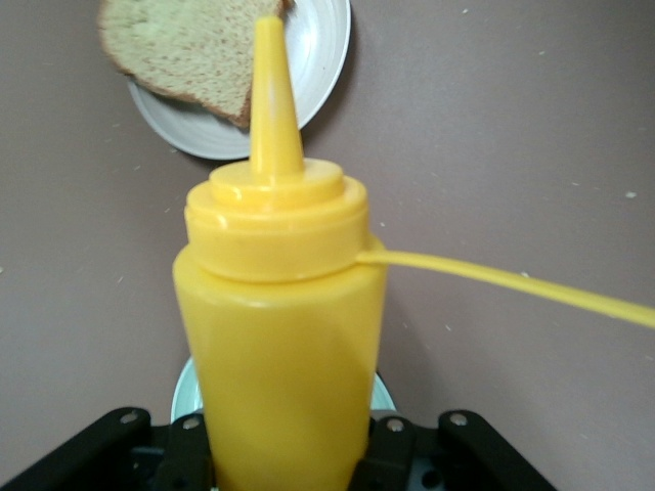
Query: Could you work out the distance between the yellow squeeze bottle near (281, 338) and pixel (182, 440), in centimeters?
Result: 5.6 cm.
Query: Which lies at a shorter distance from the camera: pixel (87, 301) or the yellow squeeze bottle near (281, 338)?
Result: The yellow squeeze bottle near (281, 338).
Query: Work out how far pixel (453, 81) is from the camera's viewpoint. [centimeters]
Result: 30.0 cm.
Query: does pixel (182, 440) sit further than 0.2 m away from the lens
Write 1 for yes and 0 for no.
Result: 0
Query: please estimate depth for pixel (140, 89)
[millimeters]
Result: 337 mm.
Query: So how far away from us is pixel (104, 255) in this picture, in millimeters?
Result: 383 mm.
